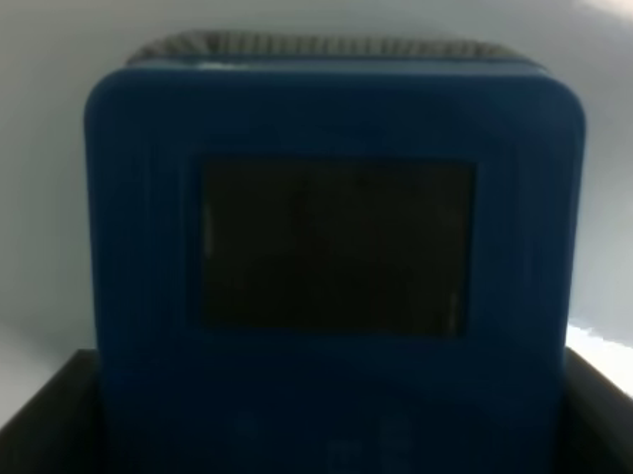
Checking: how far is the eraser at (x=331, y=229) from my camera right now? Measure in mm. 95 mm
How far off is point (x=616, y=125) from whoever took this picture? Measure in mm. 121 mm
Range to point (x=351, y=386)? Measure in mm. 99 mm
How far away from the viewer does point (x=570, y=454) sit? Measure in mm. 101 mm
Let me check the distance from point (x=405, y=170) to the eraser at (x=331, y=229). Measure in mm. 10 mm
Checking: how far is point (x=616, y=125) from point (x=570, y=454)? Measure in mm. 46 mm
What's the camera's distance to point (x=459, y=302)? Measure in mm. 97 mm
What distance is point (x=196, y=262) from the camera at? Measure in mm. 96 mm
